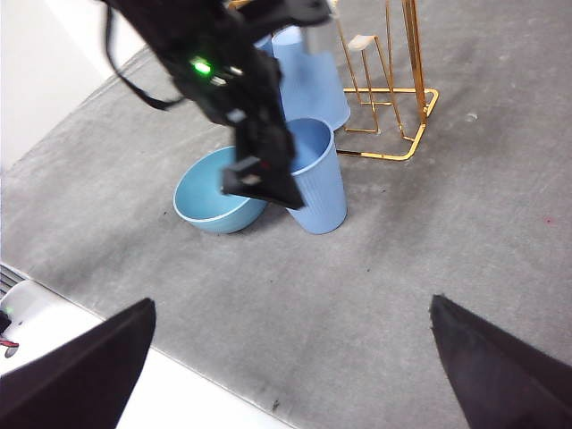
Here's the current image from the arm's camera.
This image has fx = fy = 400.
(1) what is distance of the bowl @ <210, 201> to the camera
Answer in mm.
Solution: roughly 513 mm
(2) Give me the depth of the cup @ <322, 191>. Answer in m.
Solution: roughly 0.387 m
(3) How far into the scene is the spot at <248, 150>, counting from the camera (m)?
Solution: roughly 0.297 m
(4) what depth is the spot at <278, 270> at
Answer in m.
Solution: roughly 0.433 m
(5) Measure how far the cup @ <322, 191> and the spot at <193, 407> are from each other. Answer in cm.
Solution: roughly 23.1 cm
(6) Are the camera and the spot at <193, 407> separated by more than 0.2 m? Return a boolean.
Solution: true
